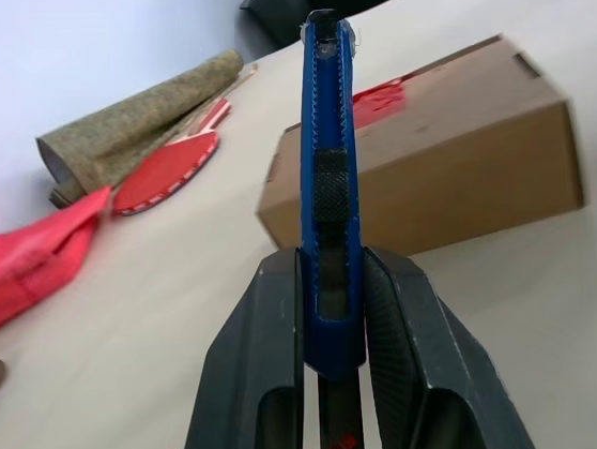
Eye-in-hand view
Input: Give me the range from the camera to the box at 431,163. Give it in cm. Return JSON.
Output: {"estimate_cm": 19.1}
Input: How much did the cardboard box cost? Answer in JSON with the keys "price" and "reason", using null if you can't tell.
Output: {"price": null, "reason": "I can't tell what the box cost from a photo; no price is visible."}
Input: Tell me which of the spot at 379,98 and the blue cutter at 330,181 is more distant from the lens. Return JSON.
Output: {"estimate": "spot at 379,98"}
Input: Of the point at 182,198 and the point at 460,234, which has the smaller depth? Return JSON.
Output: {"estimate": "point at 460,234"}
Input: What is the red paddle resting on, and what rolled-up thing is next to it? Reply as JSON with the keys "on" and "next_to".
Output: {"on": "white surface", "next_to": "mottled brownish roll"}
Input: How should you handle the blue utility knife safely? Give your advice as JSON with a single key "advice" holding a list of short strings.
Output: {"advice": ["Keep a firm grip on the handle", "Keep the blade retracted when not cutting", "Point the blade end away from people", "Move slowly and set it down gently"]}
